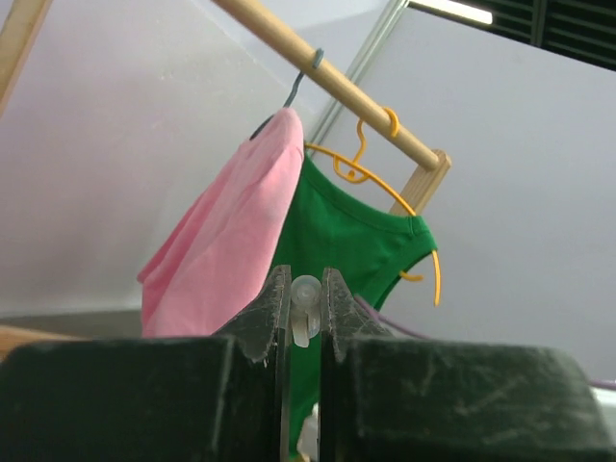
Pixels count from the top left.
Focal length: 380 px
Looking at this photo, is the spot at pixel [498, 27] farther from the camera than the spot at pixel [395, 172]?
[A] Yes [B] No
A
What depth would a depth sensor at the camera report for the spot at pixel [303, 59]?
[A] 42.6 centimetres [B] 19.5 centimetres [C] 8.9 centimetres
A
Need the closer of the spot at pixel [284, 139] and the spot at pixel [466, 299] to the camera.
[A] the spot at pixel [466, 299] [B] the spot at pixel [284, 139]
B
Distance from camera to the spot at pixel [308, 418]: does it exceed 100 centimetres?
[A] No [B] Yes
A
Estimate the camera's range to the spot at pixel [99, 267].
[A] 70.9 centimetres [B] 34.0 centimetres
A
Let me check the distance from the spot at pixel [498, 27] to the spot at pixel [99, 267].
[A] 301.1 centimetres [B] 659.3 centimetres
A
